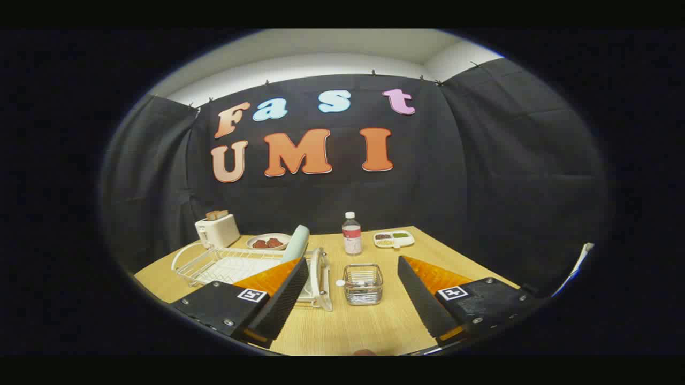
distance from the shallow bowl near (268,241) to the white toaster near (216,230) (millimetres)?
Around 244 millimeters.
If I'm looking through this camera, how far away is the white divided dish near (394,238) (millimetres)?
Around 670 millimeters.
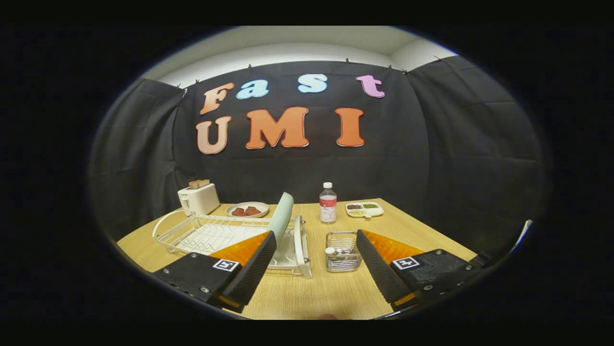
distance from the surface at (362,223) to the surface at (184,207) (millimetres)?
Around 798 millimeters.
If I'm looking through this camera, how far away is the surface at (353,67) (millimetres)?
Around 707 millimeters.
